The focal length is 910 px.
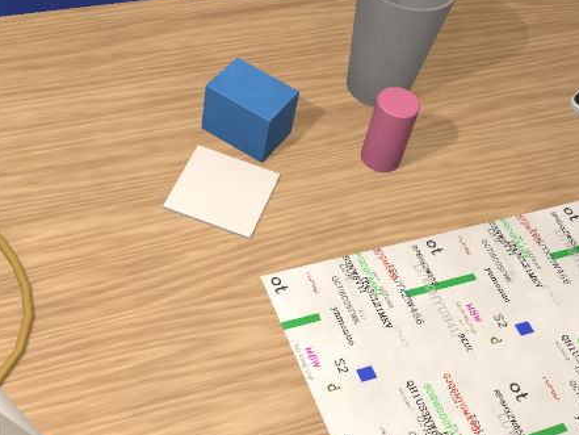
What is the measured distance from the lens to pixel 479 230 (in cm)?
70.8

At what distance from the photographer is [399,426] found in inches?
23.21

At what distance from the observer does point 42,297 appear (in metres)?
0.611

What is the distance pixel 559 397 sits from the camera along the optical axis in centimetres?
62.2

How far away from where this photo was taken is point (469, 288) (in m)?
0.670

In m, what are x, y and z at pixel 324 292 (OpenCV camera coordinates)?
(0.025, 0.054, 0.648)

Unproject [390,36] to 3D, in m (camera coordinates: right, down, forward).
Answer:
(0.079, -0.141, 0.710)

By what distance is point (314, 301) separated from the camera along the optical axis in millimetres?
642

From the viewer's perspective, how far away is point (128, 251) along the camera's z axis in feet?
2.118

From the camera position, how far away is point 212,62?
78.4 centimetres

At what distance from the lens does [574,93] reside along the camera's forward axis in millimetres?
831
